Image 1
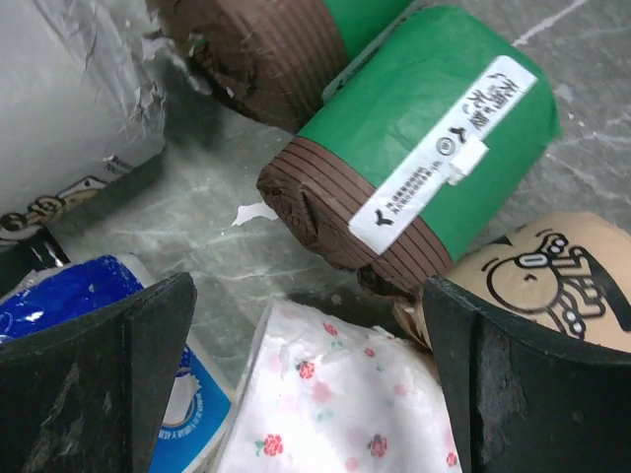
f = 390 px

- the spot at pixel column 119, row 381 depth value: 9 centimetres
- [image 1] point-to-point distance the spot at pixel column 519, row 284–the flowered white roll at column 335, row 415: 11 centimetres
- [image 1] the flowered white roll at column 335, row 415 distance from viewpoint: 18 centimetres
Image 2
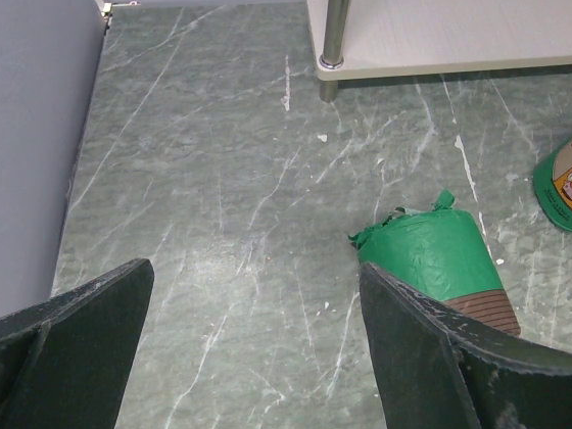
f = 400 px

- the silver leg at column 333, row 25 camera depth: 45 centimetres
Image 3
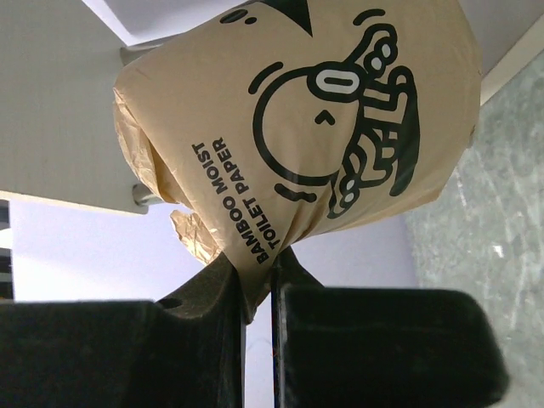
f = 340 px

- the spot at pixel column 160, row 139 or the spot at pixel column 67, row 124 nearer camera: the spot at pixel column 160, row 139
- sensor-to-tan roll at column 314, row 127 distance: 10 centimetres
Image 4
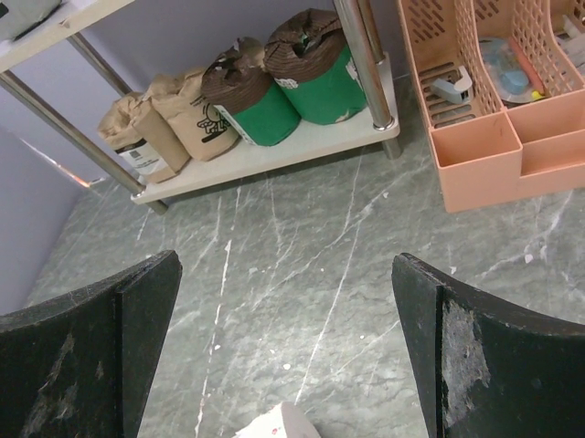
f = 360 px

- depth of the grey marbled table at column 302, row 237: 54 centimetres
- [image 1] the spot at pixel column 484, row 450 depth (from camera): 10 centimetres
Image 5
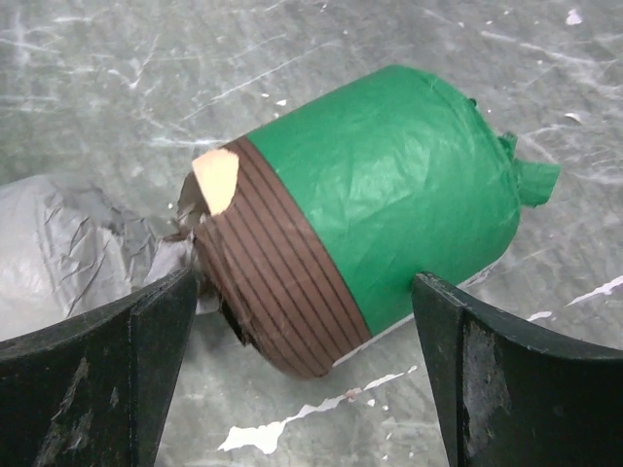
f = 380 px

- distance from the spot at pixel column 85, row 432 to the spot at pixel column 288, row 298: 7 centimetres
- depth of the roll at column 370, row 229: 14 centimetres
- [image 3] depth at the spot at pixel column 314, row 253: 66 centimetres
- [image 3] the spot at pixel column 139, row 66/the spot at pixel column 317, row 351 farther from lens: the spot at pixel column 139, row 66
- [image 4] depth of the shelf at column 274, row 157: 57 centimetres
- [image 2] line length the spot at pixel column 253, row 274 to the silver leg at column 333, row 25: 29 centimetres
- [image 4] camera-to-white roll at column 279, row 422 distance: 31 centimetres
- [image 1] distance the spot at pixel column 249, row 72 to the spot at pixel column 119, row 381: 14 centimetres
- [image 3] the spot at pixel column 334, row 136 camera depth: 10 centimetres
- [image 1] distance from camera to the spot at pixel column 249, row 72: 18 centimetres
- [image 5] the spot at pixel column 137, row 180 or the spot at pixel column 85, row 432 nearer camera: the spot at pixel column 85, row 432
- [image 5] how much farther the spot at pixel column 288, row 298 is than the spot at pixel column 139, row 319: 4 centimetres
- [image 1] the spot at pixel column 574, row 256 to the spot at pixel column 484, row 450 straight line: 14 centimetres
